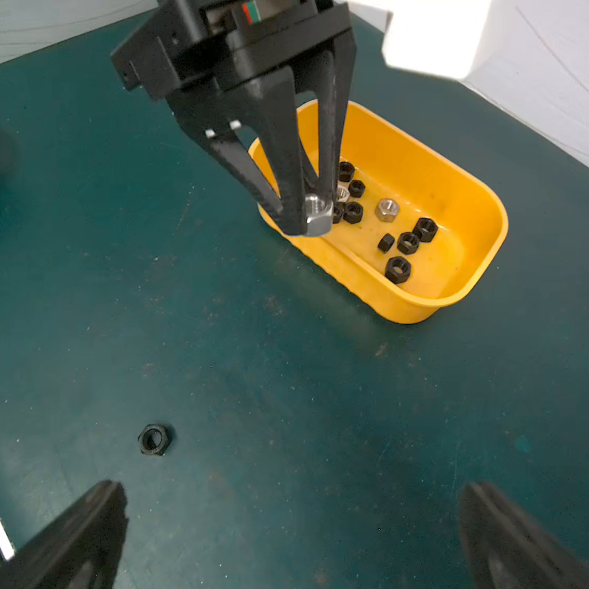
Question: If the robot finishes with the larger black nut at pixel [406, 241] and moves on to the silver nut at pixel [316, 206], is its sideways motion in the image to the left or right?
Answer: left

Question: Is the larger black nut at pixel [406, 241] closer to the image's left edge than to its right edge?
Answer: no

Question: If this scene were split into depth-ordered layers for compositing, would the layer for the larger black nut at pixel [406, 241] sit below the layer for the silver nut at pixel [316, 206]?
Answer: yes

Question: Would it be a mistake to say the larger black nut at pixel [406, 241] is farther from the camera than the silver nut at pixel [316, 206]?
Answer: no

